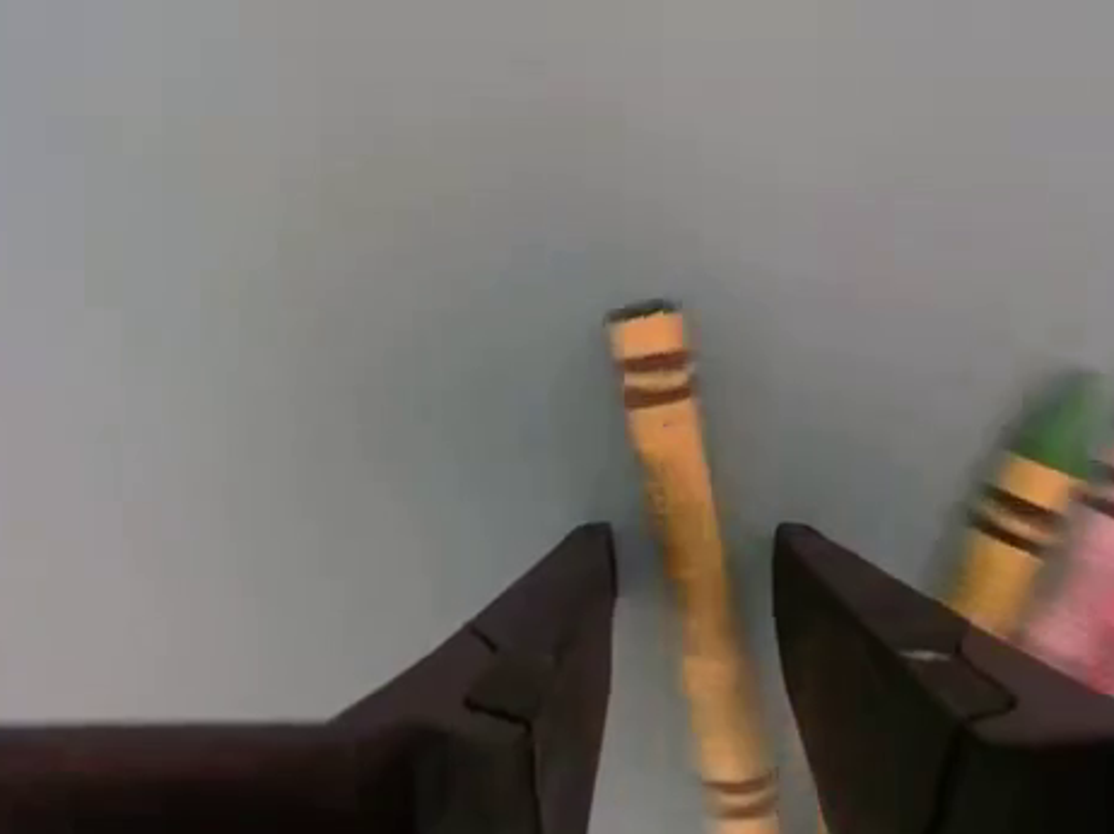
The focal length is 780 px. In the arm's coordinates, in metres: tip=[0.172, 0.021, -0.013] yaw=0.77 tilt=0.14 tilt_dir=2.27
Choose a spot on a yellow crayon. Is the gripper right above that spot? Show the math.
Yellow crayon: pixel (673, 459)
Where the gripper would land: (697, 561)
Offset right in the image: about -0.004 m
Offset up in the image: about 0.016 m
Image right, in the arm's axes = (cos(yaw), sin(yaw)) = (cos(0.77), sin(0.77)) = (0.718, 0.696)
Image up, in the arm's axes = (-sin(yaw), cos(yaw)) = (-0.696, 0.718)
Move = offset right * image right + offset up * image up = -0.004 * (0.718, 0.696) + 0.016 * (-0.696, 0.718) = (-0.014, 0.009) m
Goal = tip + move = (0.172, 0.021) + (-0.014, 0.009) = (0.158, 0.030) m
Distance to move = sqrt((-0.014)^2 + 0.009^2) = 0.017 m
Lined up (within 0.02 m)? 0.017 < 0.02, so yes
